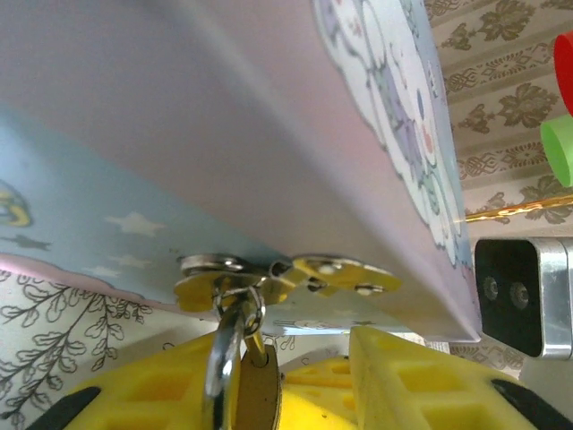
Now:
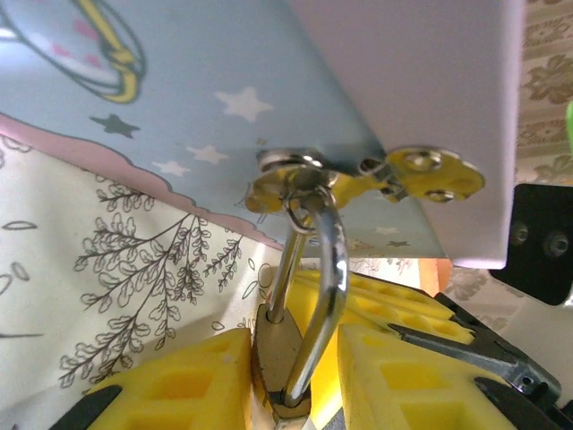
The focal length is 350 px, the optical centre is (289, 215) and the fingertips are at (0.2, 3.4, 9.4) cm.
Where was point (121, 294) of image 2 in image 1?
[50, 308]
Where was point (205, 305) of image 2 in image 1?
[156, 324]
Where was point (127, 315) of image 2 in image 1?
[57, 331]
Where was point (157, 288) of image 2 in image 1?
[94, 303]
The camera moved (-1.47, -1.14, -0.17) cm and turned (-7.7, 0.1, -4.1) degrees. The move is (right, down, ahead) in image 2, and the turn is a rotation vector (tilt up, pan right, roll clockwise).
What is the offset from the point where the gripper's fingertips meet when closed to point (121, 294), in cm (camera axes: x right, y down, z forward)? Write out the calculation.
Match in image 1: (50, 308)
Lens distortion: small
Corrected for the turn = (50, 308) rotated by (7.7, -0.1, 4.1) degrees = (50, 242)
Disparity in x = 50 - 121 = -71 px
Pixels from centre = 50 - 289 = -239 px
Depth = (focal length · move right - pixels from centre · move ahead) / disparity = (350 · (-1.47) - (-239) · (-0.17)) / (-71) = (-514.5 - 40.63) / (-71) = -555.13 / (-71) = 7.8 cm
Right of the camera = (x - centre x) · depth / focal length = (121 - 289) · 7.8 / 350 = -3.7 cm
Down from the camera = (y - centre y) · depth / focal length = (294 - 215) · 7.8 / 350 = 1.8 cm
Offset = (right, down, depth) - fingertips = (-3.7, 1.8, 7.8) - (0.2, 3.4, 9.4) = (-3.9, -1.6, -1.6) cm
Between the fingers? no
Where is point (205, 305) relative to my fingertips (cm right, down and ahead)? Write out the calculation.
Match in image 1: (156, 324)
Lens distortion: small
Corrected for the turn = (156, 324) rotated by (7.7, -0.1, 4.1) degrees = (154, 265)
Disparity in x = 154 - 205 = -51 px
Pixels from centre = 154 - 289 = -135 px
Depth = (focal length · move right - pixels from centre · move ahead) / disparity = (350 · (-1.47) - (-135) · (-0.17)) / (-51) = (-514.5 - 22.95) / (-51) = -537.45 / (-51) = 10.5 cm
Right of the camera = (x - centre x) · depth / focal length = (205 - 289) · 10.5 / 350 = -2.5 cm
Down from the camera = (y - centre y) · depth / focal length = (305 - 215) · 10.5 / 350 = 2.7 cm
Offset = (right, down, depth) - fingertips = (-2.5, 2.7, 10.5) - (0.2, 3.4, 9.4) = (-2.7, -0.7, 1.1) cm
Between the fingers? maybe
